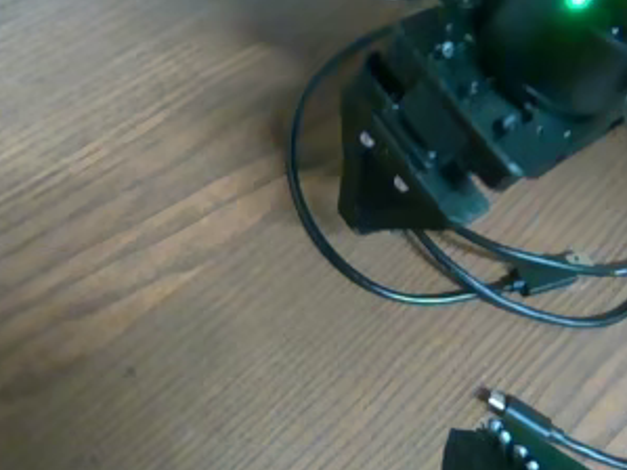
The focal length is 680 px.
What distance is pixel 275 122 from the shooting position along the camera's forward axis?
36.3 centimetres

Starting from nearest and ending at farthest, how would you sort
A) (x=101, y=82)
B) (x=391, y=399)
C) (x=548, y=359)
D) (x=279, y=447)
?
(x=279, y=447) < (x=391, y=399) < (x=548, y=359) < (x=101, y=82)

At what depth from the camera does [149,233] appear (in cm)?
31.4

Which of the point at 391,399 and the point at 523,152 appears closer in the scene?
the point at 523,152

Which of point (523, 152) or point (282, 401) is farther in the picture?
point (282, 401)

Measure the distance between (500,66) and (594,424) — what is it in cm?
16.8

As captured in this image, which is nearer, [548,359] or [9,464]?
[9,464]

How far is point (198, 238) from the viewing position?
1.045 feet

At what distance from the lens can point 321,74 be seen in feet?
1.267

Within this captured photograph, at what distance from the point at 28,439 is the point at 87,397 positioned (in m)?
0.028

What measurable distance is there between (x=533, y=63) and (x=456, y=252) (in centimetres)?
13.1

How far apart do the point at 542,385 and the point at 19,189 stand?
255 mm

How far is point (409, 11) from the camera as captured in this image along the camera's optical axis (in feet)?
1.406

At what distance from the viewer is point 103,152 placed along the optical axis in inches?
13.07

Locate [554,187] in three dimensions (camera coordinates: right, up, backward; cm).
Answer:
(12.3, 2.5, -37.7)

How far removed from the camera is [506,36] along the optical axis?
23.2 cm

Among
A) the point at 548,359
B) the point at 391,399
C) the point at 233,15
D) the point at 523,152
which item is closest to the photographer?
the point at 523,152

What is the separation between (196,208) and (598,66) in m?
0.182

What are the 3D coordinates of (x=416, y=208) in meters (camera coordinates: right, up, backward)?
(0.039, 0.010, -0.274)

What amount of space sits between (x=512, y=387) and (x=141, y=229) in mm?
180

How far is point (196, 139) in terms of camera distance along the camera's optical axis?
347mm

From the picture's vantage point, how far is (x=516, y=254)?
344 mm

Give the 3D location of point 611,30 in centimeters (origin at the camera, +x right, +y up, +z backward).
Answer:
(8.5, 5.9, -21.0)
